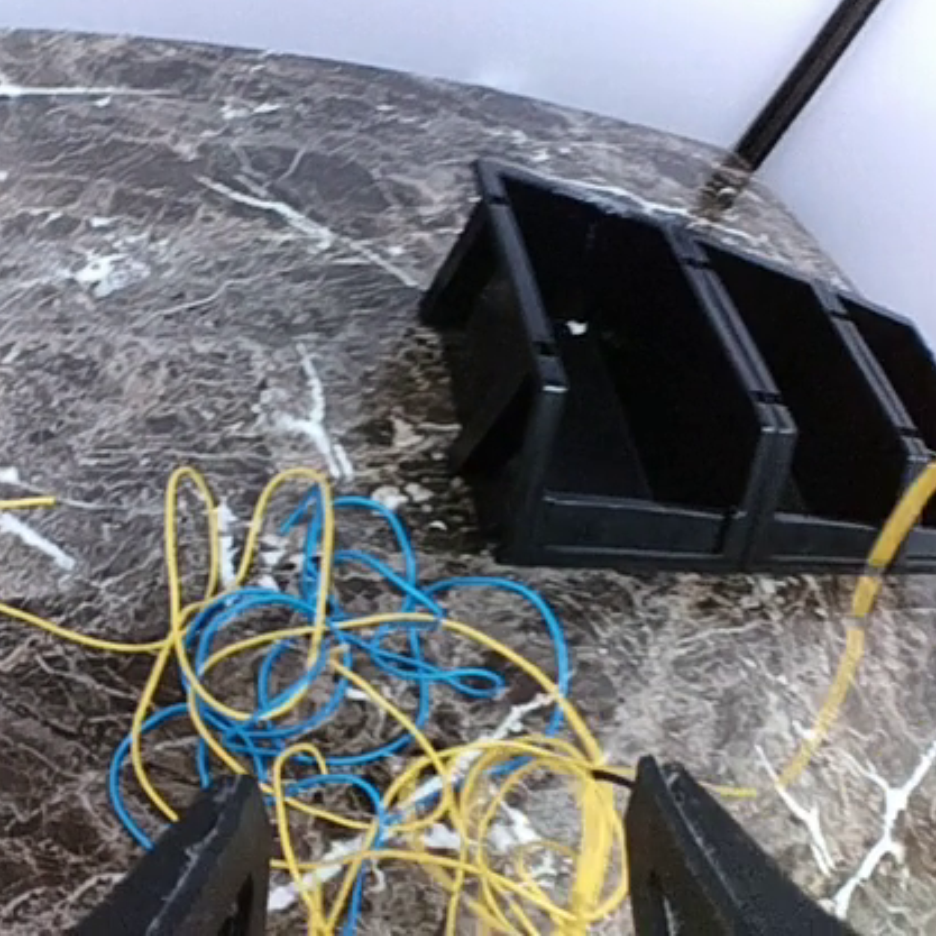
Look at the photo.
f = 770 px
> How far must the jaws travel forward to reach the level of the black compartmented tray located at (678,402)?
About 10.3 in along the axis.
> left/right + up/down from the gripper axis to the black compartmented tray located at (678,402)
The alignment correction needed for the black compartmented tray located at (678,402) in the gripper's own frame is 4.5 in right and 2.3 in down.
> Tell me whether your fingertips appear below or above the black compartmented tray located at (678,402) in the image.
In the image, the fingertips are below the black compartmented tray located at (678,402).
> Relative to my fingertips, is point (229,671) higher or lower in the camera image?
In the camera image, point (229,671) appears higher than the fingertips.
